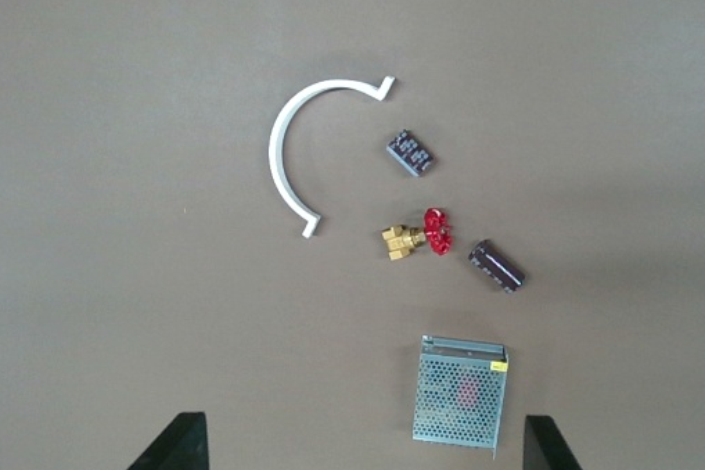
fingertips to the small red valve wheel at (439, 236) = 0.42 metres
